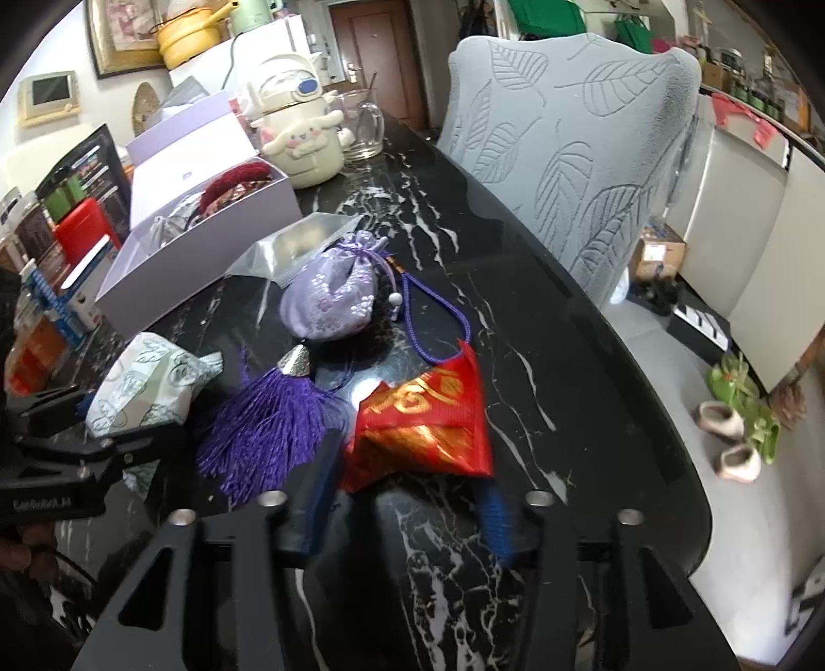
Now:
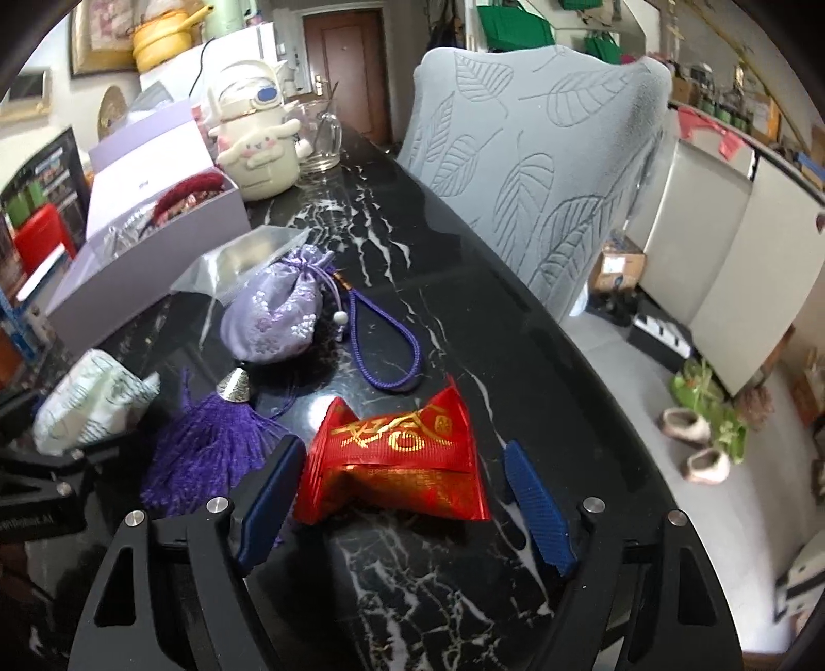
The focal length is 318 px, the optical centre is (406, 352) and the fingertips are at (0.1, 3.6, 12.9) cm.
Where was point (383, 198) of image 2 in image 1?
[427, 185]
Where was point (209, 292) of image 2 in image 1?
[266, 275]
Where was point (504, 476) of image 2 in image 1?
[545, 447]
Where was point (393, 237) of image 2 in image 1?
[441, 223]
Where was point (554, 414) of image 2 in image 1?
[592, 393]
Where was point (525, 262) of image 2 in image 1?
[566, 248]
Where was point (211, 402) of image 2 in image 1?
[271, 376]
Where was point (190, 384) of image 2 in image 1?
[248, 361]
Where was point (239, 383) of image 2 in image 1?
[299, 359]
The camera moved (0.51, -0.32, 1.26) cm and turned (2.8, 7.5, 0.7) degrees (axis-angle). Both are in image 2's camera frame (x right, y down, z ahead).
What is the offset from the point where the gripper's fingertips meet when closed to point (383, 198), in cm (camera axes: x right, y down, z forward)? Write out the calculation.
Same point in image 1: (427, 185)
Lens distortion: too large to triangulate
Depth ≈ 30.0 cm
Right of the camera ≈ -2.3 cm
Down from the camera ≈ -15.8 cm
Offset = (right, down, depth) − fingertips = (-2.3, -15.8, 30.0) − (0.1, 3.6, 12.9) = (-2.4, -19.4, 17.1) cm
Would closing now pinch that exact spot? no
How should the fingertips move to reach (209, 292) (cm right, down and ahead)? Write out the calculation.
Same point in image 1: (266, 275)
Lens distortion: too large to triangulate
Depth ≈ 17.2 cm
Right of the camera ≈ -12.5 cm
Down from the camera ≈ -3.8 cm
Offset = (right, down, depth) − fingertips = (-12.5, -3.8, 17.2) − (0.1, 3.6, 12.9) = (-12.6, -7.4, 4.3) cm
Would closing now pinch that exact spot? no
